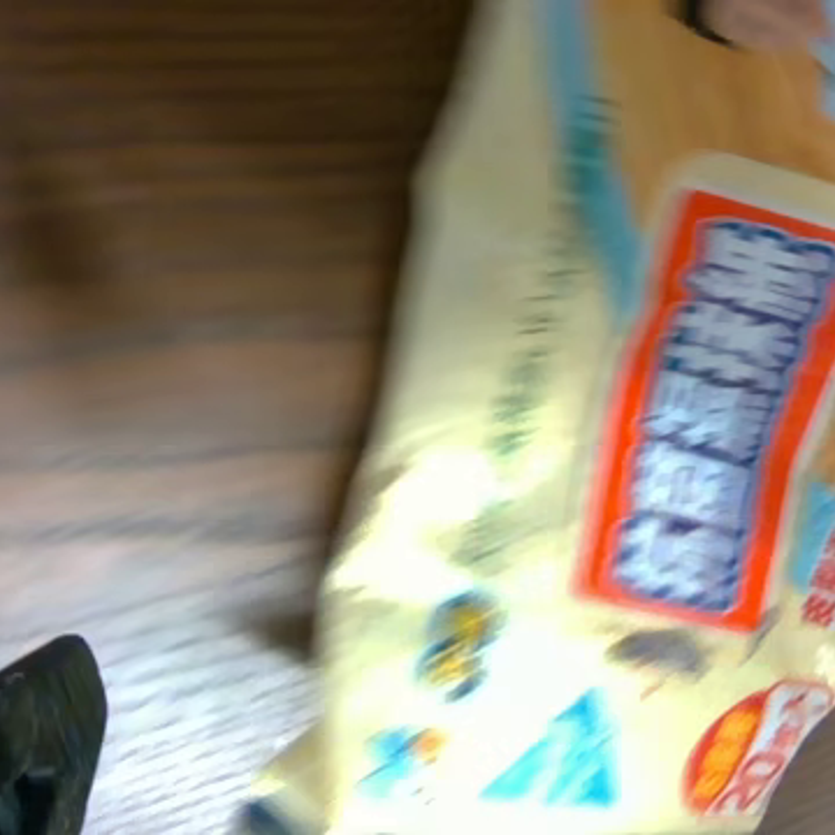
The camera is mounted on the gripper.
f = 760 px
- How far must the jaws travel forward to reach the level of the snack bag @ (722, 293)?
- 7.0 cm.
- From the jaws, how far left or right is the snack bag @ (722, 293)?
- My estimate is 4.9 cm right.
